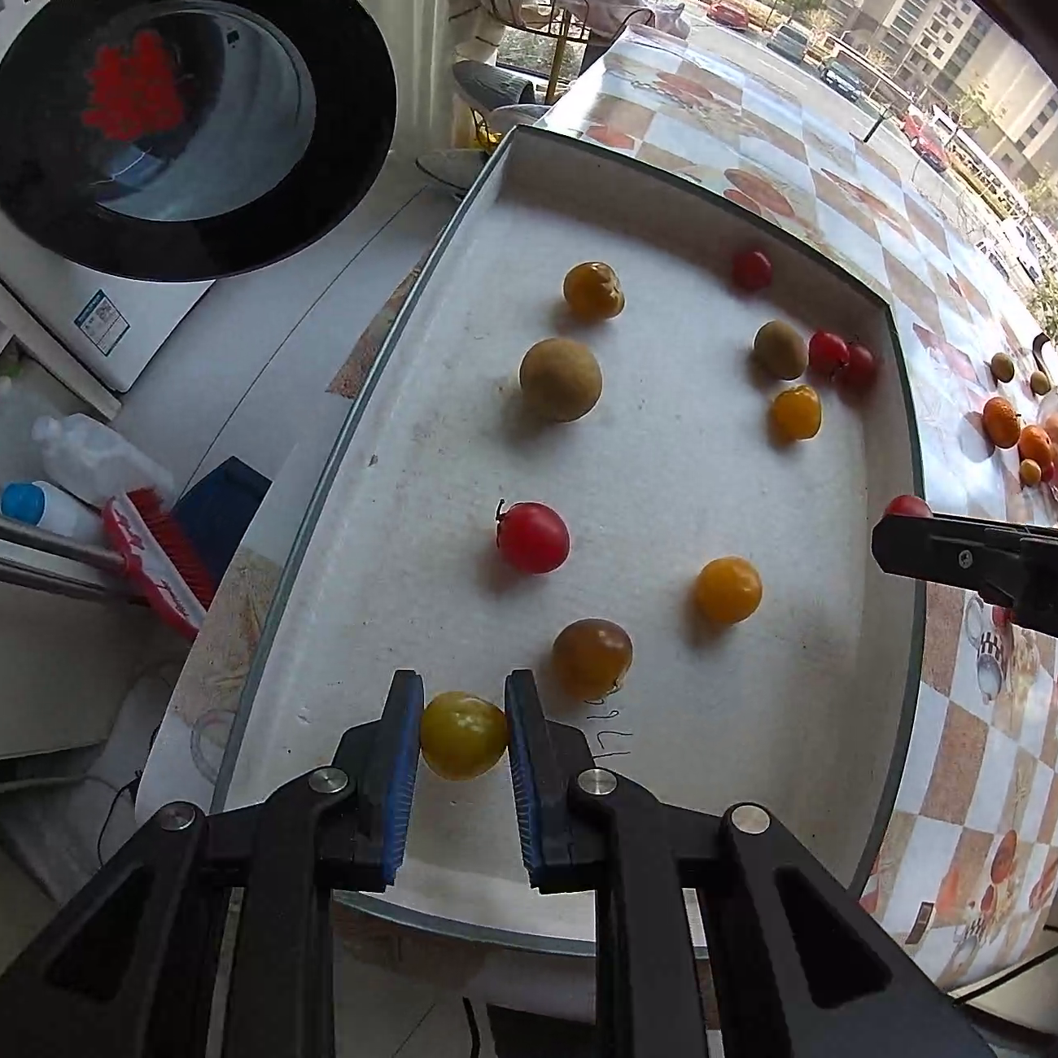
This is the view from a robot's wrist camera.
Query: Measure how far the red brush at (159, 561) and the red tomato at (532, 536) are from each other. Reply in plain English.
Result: Straight-line distance, the red brush at (159, 561) to the red tomato at (532, 536): 51.4 centimeters.
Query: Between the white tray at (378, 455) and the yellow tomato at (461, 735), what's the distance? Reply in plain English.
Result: The direct distance between the white tray at (378, 455) and the yellow tomato at (461, 735) works out to 9.2 centimeters.
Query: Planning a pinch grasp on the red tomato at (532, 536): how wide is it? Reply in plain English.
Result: To fit around the red tomato at (532, 536), the fingers should spread 2.2 centimeters.
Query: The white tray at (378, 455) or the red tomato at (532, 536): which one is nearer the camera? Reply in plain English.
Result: Weighing the white tray at (378, 455) against the red tomato at (532, 536) for camera distance, the nearer is the red tomato.
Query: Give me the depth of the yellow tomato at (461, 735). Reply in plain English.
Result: The distance from the camera to the yellow tomato at (461, 735) is 11.1 centimeters.
